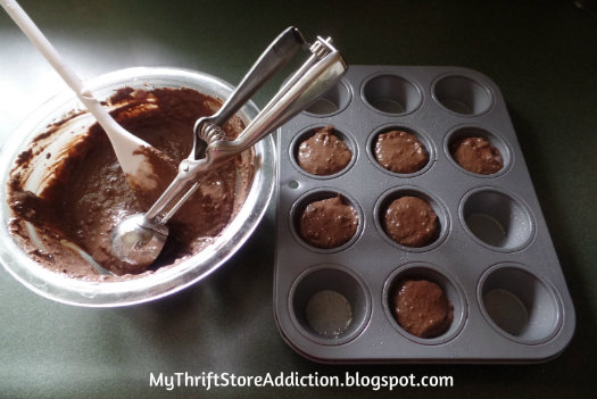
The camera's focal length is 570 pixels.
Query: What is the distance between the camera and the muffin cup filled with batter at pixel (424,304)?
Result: roughly 379 mm
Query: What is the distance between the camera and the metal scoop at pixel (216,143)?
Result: roughly 331 mm
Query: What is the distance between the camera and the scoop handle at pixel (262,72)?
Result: roughly 338 mm
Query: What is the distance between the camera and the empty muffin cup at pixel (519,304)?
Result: roughly 403 mm
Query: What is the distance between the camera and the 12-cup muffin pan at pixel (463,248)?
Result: roughly 394 mm
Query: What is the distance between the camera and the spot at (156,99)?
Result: roughly 419 mm
